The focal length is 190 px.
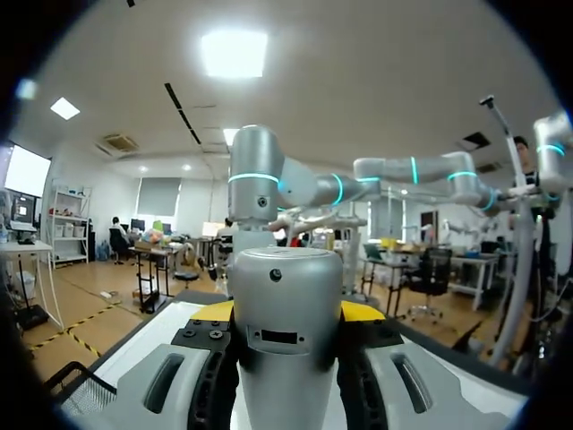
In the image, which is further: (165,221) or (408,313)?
(165,221)

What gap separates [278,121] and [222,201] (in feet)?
8.780

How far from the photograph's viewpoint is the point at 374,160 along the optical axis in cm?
64.1

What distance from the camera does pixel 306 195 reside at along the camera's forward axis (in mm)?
416

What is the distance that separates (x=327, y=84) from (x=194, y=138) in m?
2.465

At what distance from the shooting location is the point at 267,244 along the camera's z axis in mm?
339

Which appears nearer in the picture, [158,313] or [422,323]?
[158,313]

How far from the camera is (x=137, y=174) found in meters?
3.893

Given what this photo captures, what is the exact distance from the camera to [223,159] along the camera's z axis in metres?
3.777

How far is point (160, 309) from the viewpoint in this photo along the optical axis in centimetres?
39.3

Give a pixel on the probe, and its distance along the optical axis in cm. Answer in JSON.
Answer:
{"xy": [286, 340], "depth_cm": 6.7}

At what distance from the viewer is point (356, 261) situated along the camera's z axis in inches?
86.93

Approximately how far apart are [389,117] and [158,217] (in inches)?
210.33

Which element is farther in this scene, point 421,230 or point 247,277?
point 421,230

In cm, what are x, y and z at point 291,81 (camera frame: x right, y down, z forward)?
(0.4, -157.2, 171.2)

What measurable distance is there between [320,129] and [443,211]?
392.7 centimetres

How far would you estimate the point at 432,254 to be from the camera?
1.991m

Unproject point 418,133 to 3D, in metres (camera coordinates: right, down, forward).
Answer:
(2.058, -1.421, 2.315)
